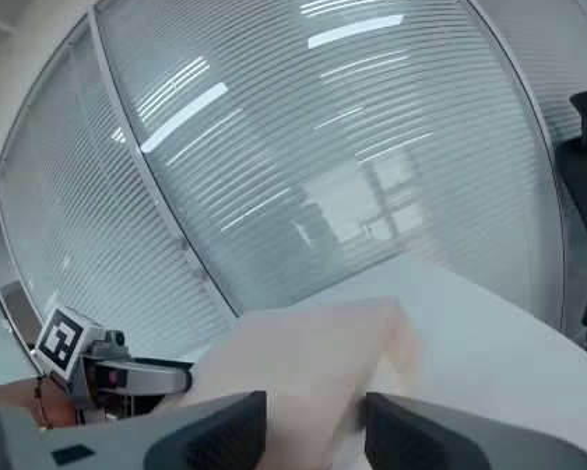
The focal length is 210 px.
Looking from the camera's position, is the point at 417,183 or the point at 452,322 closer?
the point at 452,322

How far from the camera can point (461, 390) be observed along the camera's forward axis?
0.119m

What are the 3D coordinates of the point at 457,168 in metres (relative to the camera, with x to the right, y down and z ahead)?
(0.416, -0.193, 0.464)

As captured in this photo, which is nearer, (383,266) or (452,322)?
(452,322)

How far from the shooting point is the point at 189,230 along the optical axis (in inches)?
21.83

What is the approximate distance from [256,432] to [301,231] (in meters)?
0.464

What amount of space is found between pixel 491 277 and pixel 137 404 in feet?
2.743

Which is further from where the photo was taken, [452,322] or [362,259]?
[362,259]

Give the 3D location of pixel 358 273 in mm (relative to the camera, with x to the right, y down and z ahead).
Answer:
(167, 95, 518)

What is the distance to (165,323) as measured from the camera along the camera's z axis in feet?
1.997

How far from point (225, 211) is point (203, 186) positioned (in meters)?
0.091

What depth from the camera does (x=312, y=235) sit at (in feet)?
1.720

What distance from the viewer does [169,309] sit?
600 mm

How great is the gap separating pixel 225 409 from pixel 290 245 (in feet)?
1.533

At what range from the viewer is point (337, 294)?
1.507 ft

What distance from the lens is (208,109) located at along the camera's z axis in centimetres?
52.3

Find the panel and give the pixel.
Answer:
(310, 351)

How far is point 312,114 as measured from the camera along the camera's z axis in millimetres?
496
